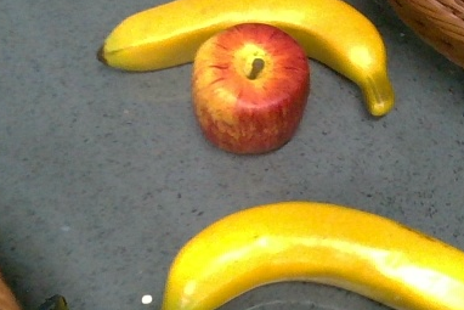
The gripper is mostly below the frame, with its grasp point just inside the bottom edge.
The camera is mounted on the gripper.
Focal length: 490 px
Input: Still short of the long curved yellow banana at (x=343, y=255) after the jaws advance 60 mm straight ahead?
Output: Yes
Input: Is the gripper's aim off the long curved yellow banana at (x=343, y=255) by no more than 37 mm?
Output: No
